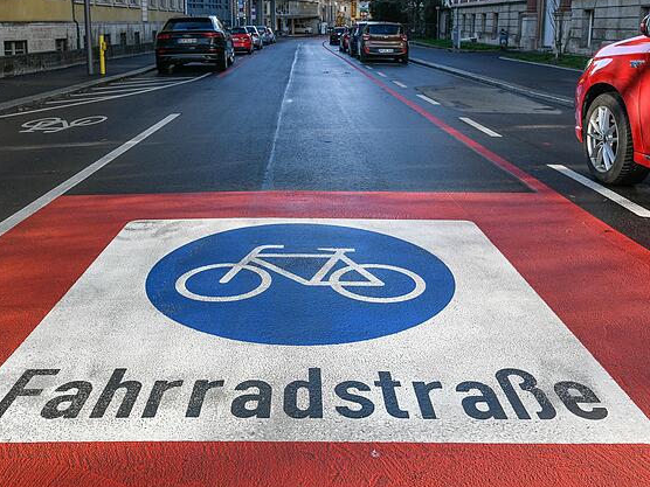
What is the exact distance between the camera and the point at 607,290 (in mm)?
4961

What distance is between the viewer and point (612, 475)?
2860mm

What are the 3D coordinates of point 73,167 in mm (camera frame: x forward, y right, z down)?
(9295, -2922, -882)

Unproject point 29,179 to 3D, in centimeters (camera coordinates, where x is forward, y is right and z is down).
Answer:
(857, -317, -69)

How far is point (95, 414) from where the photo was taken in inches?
126

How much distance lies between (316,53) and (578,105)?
136 ft

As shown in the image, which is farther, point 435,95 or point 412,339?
point 435,95

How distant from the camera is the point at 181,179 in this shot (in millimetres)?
8566

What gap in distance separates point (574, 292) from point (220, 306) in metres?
2.08

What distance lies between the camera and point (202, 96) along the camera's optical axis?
18.8 m

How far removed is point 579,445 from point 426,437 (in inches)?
21.9

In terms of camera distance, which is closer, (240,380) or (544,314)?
(240,380)

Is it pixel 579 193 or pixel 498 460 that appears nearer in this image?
pixel 498 460

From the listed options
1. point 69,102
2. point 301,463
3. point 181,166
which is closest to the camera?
point 301,463

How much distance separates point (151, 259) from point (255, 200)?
2.09m

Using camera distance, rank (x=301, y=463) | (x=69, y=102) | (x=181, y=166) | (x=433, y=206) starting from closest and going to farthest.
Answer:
(x=301, y=463) → (x=433, y=206) → (x=181, y=166) → (x=69, y=102)

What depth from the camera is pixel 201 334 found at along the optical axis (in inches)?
161

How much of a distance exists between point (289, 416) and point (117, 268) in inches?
96.7

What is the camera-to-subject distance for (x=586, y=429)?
3.18m

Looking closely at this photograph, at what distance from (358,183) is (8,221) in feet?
11.2

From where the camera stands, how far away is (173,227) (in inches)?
252

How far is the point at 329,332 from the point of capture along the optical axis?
4.11 m

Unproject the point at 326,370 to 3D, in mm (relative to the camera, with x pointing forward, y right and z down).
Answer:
(3658, 7, 572)
